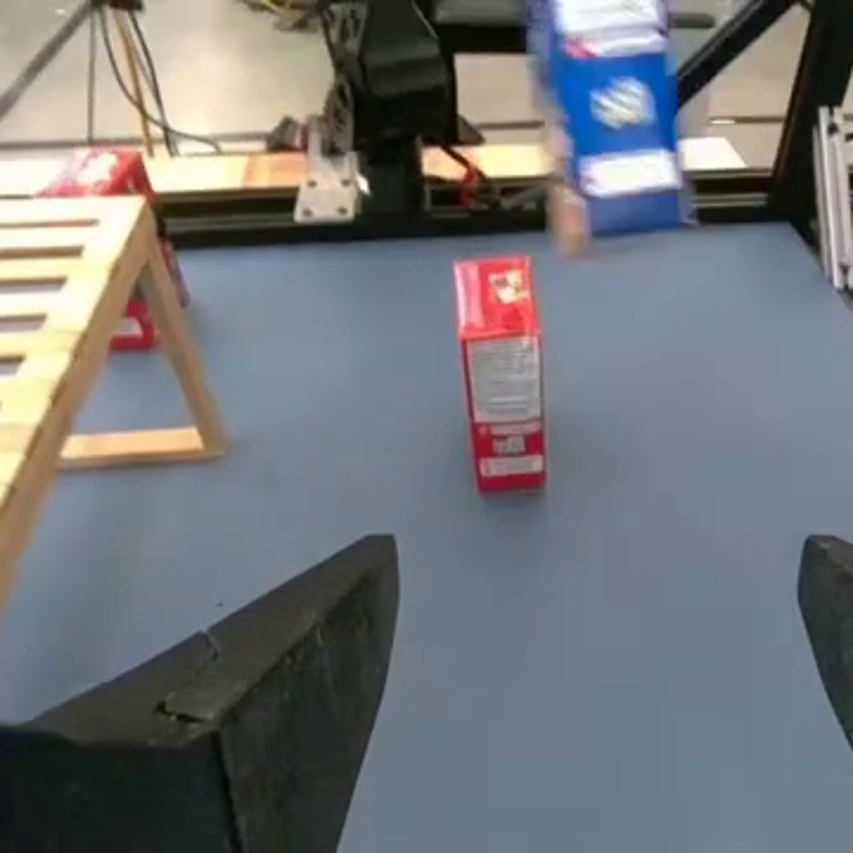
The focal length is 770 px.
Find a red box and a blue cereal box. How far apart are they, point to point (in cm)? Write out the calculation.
Red box: at (496, 304), depth ≈ 39.2 cm
Blue cereal box: at (598, 36), depth ≈ 22.8 cm
Difference across the image ≈ 6.5 cm
Depth difference = 39.2 - 22.8 = 16.4 cm
Total distance = sqrt(difference across the image^2 + depth difference^2) = sqrt(6.5^2 + 16.4^2) = 17.6 cm
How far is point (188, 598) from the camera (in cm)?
40.5
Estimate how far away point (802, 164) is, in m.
0.663
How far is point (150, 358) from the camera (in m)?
0.541
